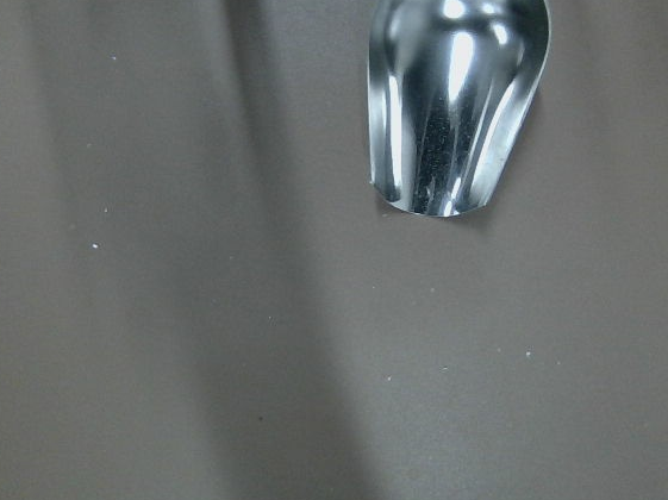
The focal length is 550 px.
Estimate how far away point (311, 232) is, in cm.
33.8
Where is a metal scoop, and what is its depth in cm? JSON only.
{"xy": [461, 22], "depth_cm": 29.7}
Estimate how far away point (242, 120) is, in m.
0.34
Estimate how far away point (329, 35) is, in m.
0.34
